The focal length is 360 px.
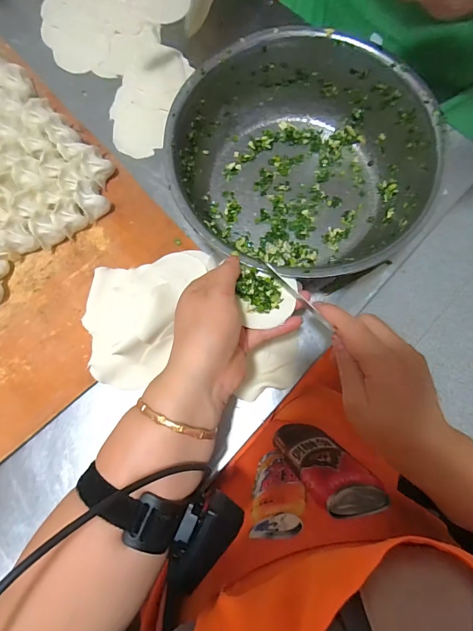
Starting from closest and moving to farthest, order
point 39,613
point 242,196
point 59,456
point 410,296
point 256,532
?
point 39,613
point 256,532
point 59,456
point 242,196
point 410,296

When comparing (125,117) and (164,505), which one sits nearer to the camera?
(164,505)

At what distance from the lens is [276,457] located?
1.327 feet

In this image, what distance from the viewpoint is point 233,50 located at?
1.274 feet

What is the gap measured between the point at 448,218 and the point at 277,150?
2.918ft

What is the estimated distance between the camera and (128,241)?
0.43m

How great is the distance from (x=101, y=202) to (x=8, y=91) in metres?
0.20

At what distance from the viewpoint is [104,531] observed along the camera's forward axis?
0.24m

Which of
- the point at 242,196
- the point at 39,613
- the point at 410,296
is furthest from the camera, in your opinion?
the point at 410,296

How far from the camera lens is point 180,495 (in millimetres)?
266

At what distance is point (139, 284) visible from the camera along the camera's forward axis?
15.85 inches

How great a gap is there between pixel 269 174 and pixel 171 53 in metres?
0.23

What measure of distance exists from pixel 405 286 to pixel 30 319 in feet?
3.28

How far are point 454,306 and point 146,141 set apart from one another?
0.94m

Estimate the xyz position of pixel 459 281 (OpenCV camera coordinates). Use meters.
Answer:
(0.685, -0.103, 1.115)

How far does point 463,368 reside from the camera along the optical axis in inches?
36.97

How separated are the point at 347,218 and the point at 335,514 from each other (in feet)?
1.06

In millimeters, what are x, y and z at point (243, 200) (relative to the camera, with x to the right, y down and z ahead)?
(9, -141, 447)

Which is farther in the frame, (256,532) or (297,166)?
(297,166)

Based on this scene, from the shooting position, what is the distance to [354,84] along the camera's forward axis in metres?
0.42

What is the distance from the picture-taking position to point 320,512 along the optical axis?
33.5 cm

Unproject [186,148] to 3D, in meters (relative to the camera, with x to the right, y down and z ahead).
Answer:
(-0.055, -0.184, 0.402)

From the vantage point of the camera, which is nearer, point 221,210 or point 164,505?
point 164,505
